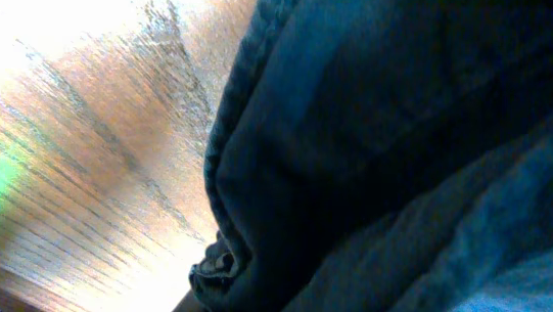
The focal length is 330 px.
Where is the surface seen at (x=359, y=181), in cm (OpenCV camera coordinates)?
(1.7, 0.5, 6.8)

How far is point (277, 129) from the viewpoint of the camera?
0.06 meters

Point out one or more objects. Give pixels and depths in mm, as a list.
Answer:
- clothes (400, 124): 60 mm
- table (1, 32): 51 mm

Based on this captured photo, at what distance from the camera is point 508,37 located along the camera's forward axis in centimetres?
5.0

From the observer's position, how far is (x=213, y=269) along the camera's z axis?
81mm

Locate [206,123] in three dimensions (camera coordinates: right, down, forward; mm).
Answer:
(-13, -6, 63)

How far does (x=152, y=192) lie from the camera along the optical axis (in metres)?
0.08

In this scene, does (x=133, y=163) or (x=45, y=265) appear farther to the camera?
(x=45, y=265)

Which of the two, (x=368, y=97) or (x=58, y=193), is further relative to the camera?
(x=58, y=193)

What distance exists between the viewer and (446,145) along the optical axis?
61mm

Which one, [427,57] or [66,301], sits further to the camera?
[66,301]

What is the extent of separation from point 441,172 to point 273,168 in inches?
1.27

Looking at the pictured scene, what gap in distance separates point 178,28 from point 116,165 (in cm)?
3.7

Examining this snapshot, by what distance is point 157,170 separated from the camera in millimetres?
72

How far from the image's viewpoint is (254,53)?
5.4 cm

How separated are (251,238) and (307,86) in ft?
0.11

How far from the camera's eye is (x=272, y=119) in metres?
0.06
